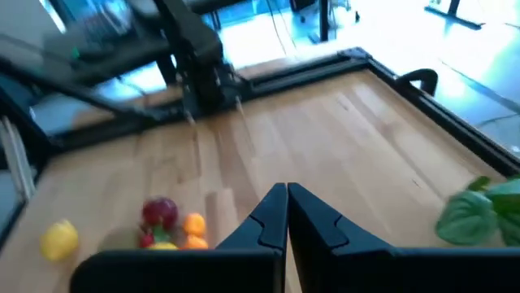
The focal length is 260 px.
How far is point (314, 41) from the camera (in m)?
2.677
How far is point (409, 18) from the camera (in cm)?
279.4
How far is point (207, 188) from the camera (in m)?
0.422
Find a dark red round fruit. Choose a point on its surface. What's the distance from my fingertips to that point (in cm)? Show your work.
Where the fingertips would meet: at (290, 190), depth ≈ 10.9 cm
Dark red round fruit: at (159, 208), depth ≈ 35.8 cm
Forward = object depth − fingertip depth = 35.8 − 10.9 = 24.9 cm
Right of the fingertips ≈ -15.5 cm
Down from the fingertips ≈ 6.7 cm
Straight-line distance = √(forward² + right² + down²) = √(24.9² + (-15.5)² + 6.7²) = 30.1 cm
